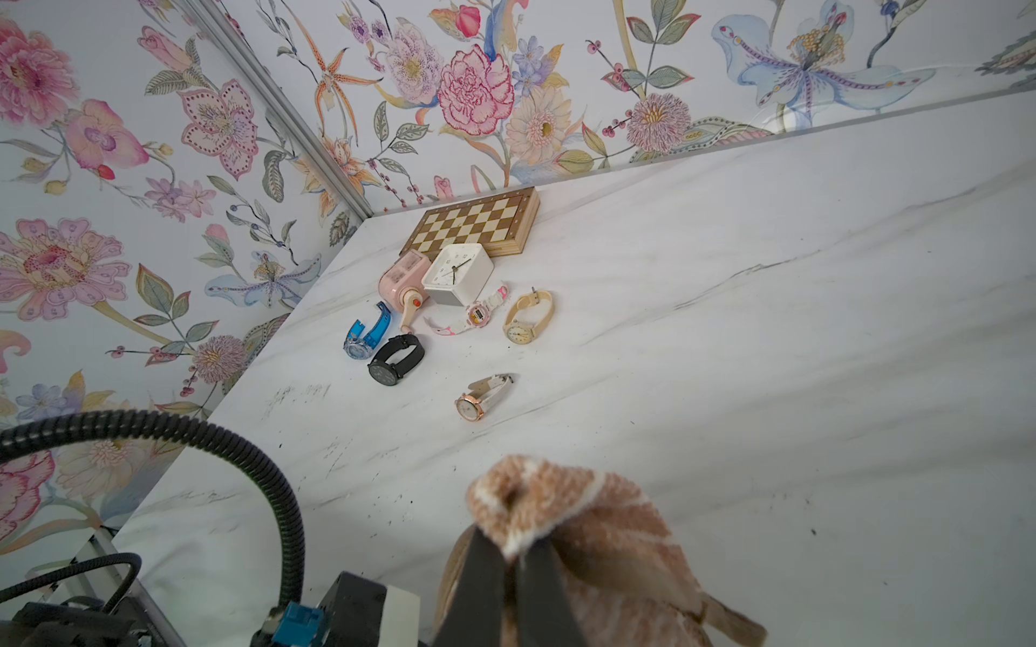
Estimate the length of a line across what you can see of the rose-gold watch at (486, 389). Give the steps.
Physical size ≈ 6.1 cm
Edges: (462, 417), (500, 374)
Size in pixels = √((500 - 462)² + (417 - 374)²) = 57 px
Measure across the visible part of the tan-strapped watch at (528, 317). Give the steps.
Physical size ≈ 7.8 cm
Edges: (512, 341), (546, 291)
Size in pixels = √((546 - 512)² + (341 - 291)²) = 60 px
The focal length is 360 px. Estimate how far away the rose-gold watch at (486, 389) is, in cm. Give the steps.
Depth = focal length · physical size / size in pixels = 360 · 6.1 / 57 = 38.5 cm
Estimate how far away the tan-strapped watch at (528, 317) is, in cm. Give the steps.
Depth = focal length · physical size / size in pixels = 360 · 7.8 / 60 = 46.8 cm
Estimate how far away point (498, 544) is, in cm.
7.3
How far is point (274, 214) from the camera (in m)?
0.81
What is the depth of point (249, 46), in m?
0.73
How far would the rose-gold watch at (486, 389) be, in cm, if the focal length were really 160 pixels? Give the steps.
Depth = focal length · physical size / size in pixels = 160 · 6.1 / 57 = 17.1 cm
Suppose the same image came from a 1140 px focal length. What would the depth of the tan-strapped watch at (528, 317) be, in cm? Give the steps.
Depth = focal length · physical size / size in pixels = 1140 · 7.8 / 60 = 148.2 cm
